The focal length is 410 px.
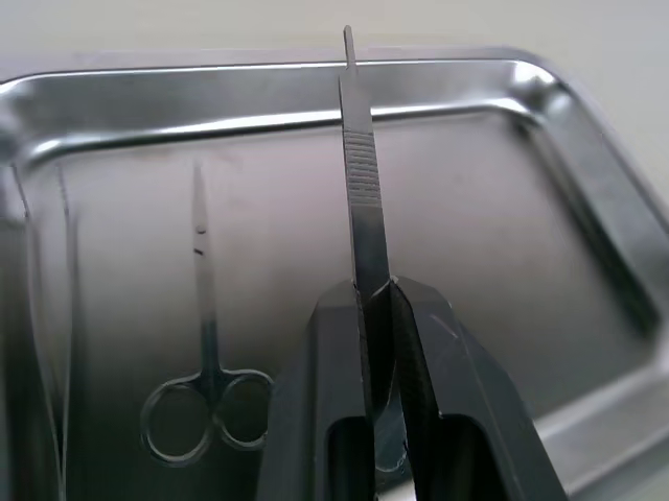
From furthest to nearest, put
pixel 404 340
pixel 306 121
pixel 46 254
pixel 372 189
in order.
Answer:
1. pixel 306 121
2. pixel 46 254
3. pixel 372 189
4. pixel 404 340

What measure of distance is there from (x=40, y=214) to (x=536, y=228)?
0.23m

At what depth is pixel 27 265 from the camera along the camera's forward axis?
0.13 meters

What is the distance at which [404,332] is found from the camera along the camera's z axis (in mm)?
76

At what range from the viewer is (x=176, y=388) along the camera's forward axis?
0.13 m

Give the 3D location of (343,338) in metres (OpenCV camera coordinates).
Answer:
(0.001, 0.015, 0.071)

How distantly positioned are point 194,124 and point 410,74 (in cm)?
11.6

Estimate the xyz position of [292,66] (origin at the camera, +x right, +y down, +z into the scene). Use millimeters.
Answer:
(-21, -87, 192)

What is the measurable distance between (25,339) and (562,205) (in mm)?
254

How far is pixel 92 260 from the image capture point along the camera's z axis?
147mm

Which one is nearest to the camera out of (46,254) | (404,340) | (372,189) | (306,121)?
(404,340)

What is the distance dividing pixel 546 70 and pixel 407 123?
0.299 ft

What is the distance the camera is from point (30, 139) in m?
0.15

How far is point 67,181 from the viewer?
15.7 centimetres

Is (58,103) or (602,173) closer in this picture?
(58,103)

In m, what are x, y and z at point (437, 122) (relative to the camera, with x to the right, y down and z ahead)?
(0.059, -0.075, 0.241)

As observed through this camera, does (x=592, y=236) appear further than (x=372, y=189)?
Yes

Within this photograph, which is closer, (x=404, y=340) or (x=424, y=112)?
(x=404, y=340)

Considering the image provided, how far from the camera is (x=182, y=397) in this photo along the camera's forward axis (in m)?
0.13

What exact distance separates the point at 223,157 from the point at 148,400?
0.344 feet

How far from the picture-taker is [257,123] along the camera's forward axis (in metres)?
0.19

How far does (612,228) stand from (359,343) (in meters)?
0.21

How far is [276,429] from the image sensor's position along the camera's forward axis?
2.28 inches
